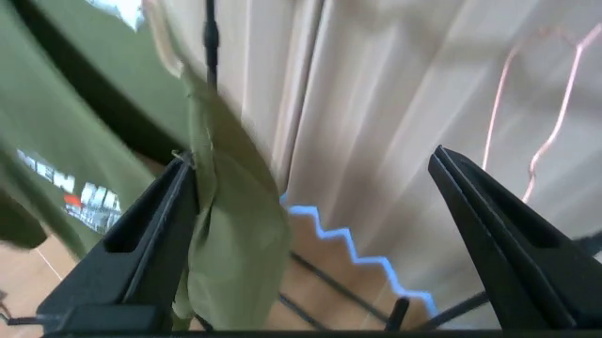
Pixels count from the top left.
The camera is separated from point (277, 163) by 120.8 cm.
